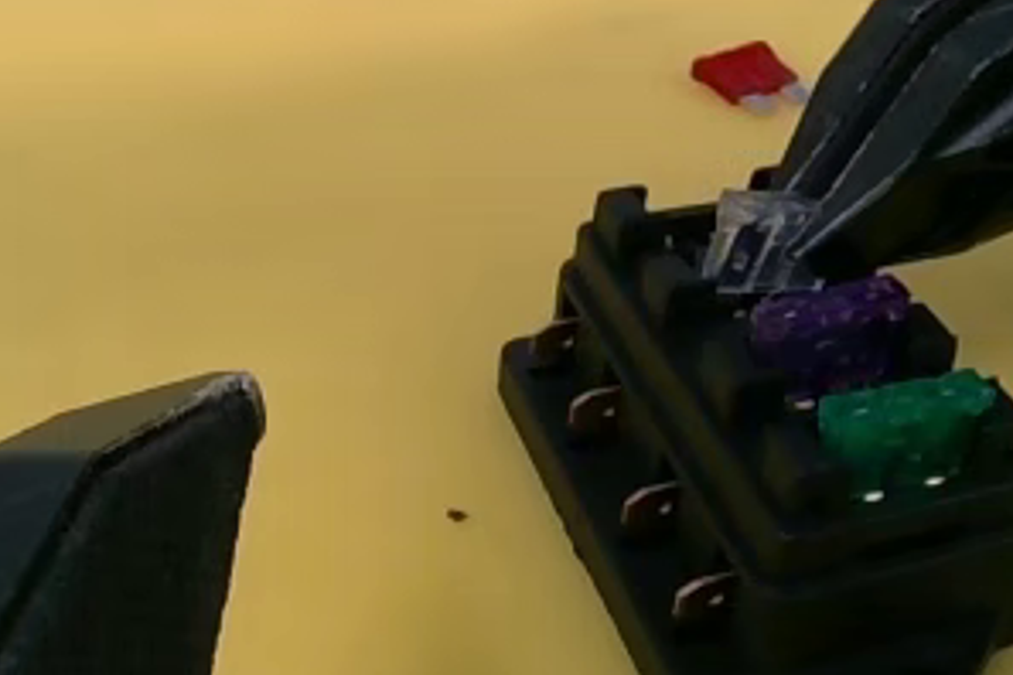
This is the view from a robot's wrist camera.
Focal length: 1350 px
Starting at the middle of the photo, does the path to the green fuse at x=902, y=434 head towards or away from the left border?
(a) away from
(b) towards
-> (a) away from
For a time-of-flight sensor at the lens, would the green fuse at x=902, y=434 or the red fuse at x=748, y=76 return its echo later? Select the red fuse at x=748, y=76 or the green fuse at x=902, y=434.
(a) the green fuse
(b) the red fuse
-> (b) the red fuse
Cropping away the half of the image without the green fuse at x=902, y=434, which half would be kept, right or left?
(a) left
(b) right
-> (b) right
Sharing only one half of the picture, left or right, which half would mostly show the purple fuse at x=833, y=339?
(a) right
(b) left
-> (a) right
